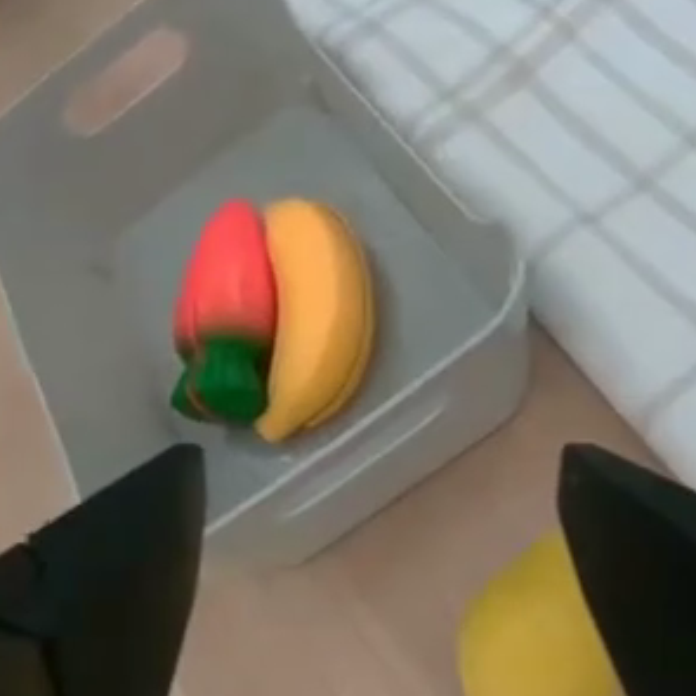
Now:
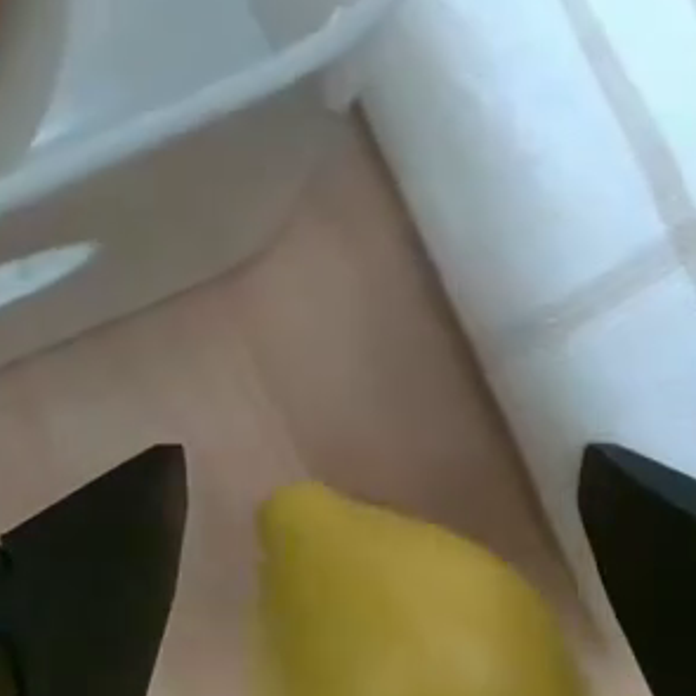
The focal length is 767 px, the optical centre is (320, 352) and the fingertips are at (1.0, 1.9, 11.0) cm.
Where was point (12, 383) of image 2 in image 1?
[412, 504]
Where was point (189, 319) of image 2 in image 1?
[486, 456]
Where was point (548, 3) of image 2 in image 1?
[613, 259]
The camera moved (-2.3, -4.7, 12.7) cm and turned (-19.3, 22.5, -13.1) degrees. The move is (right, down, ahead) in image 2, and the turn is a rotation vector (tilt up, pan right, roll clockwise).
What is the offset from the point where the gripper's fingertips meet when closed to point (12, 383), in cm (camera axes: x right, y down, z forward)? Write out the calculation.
In image 1: (412, 504)
Lens distortion: small
Corrected for the turn = (412, 504) rotated by (19.3, -22.5, 13.1) degrees = (97, 224)
Parallax in y = 224 - 383 = -159 px
Pixels from centre = 224 - 352 = -128 px
Depth = (focal length * move down - pixels from centre * move ahead) / parallax = (767 * (-4.7) - (-128) * 12.7) / (-159) = (-3604.9 - (-1625.6)) / (-159) = -1979.3 / (-159) = 12.4 cm
Right of the camera = (x - centre x) * depth / focal length = (12 - 320) * 12.4 / 767 = -5.0 cm
Down from the camera = (y - centre y) * depth / focal length = (383 - 352) * 12.4 / 767 = 0.5 cm
Offset = (right, down, depth) - fingertips = (-5.0, 0.5, 12.4) - (1.0, 1.9, 11.0) = (-6.0, -1.4, 1.4) cm
Between the fingers? no
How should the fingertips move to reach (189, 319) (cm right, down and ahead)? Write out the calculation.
In image 1: (486, 456)
Lens distortion: small
Corrected for the turn = (486, 456) rotated by (19.3, -22.5, 13.1) degrees = (183, 194)
Parallax in y = 194 - 319 = -125 px
Pixels from centre = 194 - 352 = -158 px
Depth = (focal length * move down - pixels from centre * move ahead) / parallax = (767 * (-4.7) - (-158) * 12.7) / (-125) = (-3604.9 - (-2006.6)) / (-125) = -1598.3 / (-125) = 12.8 cm
Right of the camera = (x - centre x) * depth / focal length = (189 - 320) * 12.8 / 767 = -2.2 cm
Down from the camera = (y - centre y) * depth / focal length = (319 - 352) * 12.8 / 767 = -0.6 cm
Offset = (right, down, depth) - fingertips = (-2.2, -0.6, 12.8) - (1.0, 1.9, 11.0) = (-3.2, -2.5, 1.8) cm
Between the fingers? no
